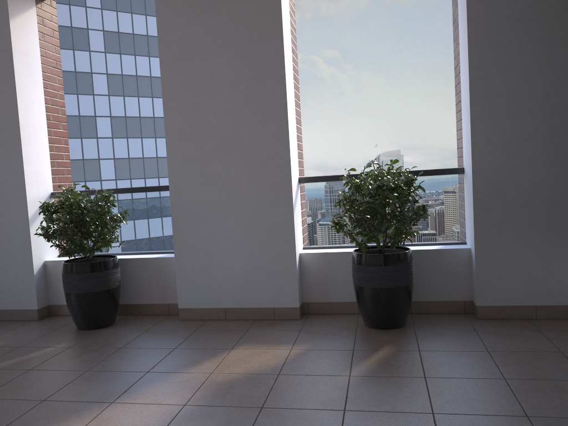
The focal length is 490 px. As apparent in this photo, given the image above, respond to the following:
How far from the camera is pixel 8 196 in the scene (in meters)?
4.23

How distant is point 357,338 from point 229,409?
120 centimetres

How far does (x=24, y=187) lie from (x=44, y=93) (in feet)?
3.03

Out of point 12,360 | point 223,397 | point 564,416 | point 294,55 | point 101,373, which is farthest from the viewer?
point 294,55

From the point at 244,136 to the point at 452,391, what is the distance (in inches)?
90.4

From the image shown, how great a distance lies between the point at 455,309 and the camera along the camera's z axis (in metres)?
3.74

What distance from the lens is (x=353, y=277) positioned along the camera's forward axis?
139 inches

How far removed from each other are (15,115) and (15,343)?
1882 millimetres

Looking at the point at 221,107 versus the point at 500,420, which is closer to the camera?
the point at 500,420

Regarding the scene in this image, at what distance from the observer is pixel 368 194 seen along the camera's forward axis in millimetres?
3360

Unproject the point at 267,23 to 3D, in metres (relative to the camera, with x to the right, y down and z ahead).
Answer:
(-0.13, -1.42, 3.68)

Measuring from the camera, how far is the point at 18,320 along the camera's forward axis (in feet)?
14.1

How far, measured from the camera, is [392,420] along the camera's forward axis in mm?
2196

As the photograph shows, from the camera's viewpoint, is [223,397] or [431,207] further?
[431,207]

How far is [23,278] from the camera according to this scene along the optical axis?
427cm

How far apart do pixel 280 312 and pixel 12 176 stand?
2565 mm

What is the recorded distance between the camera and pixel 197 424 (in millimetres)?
2268

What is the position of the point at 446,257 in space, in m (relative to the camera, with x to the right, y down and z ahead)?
(1.23, 0.34, 3.72)

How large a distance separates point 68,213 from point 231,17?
6.34 feet

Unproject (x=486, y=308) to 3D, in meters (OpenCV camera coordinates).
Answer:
(1.46, 0.69, 3.55)

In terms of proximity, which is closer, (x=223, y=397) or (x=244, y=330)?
(x=223, y=397)

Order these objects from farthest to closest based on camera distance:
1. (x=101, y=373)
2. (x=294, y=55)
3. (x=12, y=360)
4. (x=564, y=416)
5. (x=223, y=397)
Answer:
(x=294, y=55)
(x=12, y=360)
(x=101, y=373)
(x=223, y=397)
(x=564, y=416)

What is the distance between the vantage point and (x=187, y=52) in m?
3.82
